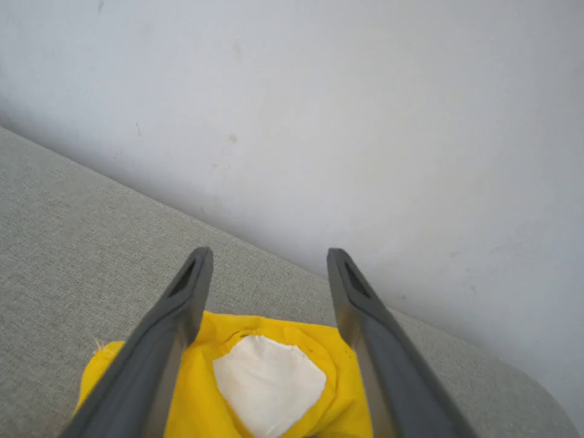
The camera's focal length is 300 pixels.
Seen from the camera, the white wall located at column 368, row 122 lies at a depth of 10.2 in.
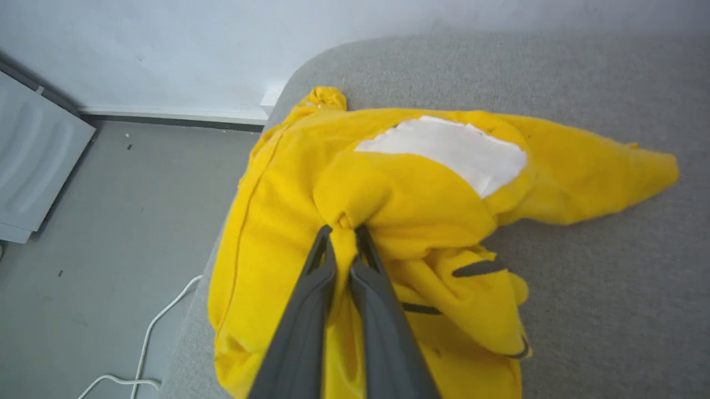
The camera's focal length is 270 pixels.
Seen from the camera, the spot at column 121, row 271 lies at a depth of 32.0 in.
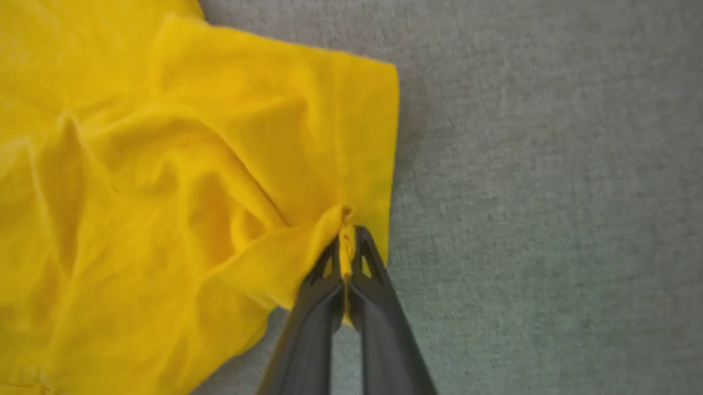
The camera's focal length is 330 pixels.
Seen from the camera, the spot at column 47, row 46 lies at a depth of 5.2 in.
